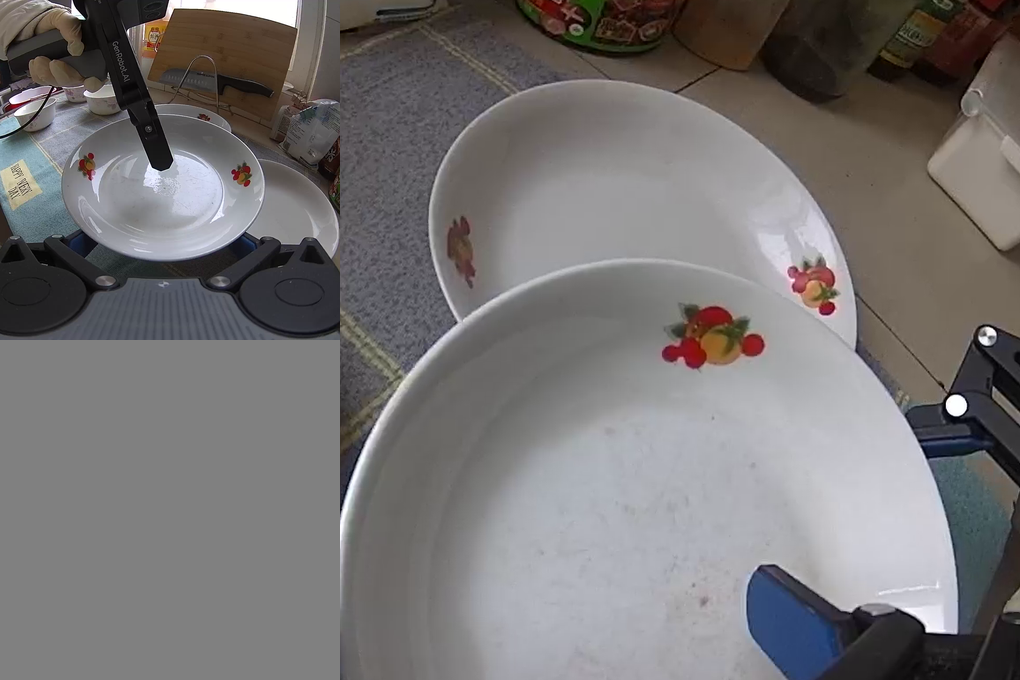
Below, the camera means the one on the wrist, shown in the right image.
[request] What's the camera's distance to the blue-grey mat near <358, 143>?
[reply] 253 millimetres.
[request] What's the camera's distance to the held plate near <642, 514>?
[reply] 166 millimetres.
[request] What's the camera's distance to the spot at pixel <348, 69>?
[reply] 270 millimetres.
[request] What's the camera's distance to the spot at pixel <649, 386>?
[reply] 178 millimetres.
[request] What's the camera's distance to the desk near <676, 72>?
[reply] 367 millimetres.
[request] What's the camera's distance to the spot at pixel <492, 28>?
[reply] 321 millimetres.
